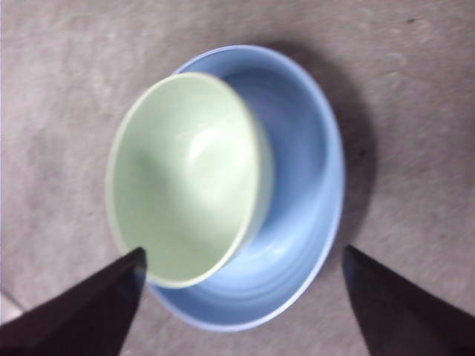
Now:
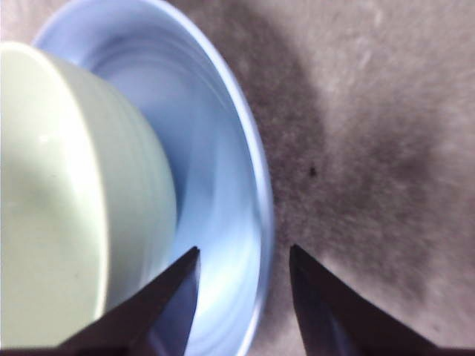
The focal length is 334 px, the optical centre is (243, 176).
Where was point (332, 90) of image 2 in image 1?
[376, 103]
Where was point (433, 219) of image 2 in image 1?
[439, 171]
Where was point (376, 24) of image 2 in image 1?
[402, 65]
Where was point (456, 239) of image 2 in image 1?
[453, 182]
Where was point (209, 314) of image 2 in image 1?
[286, 256]
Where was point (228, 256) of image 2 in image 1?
[302, 213]
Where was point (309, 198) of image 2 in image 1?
[360, 169]
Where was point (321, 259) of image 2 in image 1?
[369, 206]
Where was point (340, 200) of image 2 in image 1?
[381, 167]
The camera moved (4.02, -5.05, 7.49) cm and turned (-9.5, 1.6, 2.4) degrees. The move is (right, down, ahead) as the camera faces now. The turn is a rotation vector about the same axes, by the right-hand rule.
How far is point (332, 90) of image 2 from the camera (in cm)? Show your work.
Same point in image 1: (376, 103)
Lens distortion: small
With the camera's turn undone = (376, 103) rotated by (9.5, -1.6, -2.4) degrees = (368, 38)
Shift in y = 38 - 90 = -52 px
Pixels from centre = 38 - 176 = -138 px
Depth = (focal length · move down - pixels from centre · move ahead) / shift = (334 · (-5.05) - (-138) · 7.49) / (-52) = (-1686.7 - (-1033.62)) / (-52) = -653.08 / (-52) = 12.6 cm
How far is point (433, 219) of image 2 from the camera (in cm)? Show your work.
Same point in image 1: (439, 171)
Lens distortion: small
With the camera's turn undone = (439, 171) rotated by (9.5, -1.6, -2.4) degrees = (429, 107)
Shift in y = 107 - 219 = -112 px
Pixels from centre = 107 - 176 = -69 px
Depth = (focal length · move down - pixels from centre · move ahead) / shift = (334 · (-5.05) - (-69) · 7.49) / (-112) = (-1686.7 - (-516.81)) / (-112) = -1169.89 / (-112) = 10.4 cm
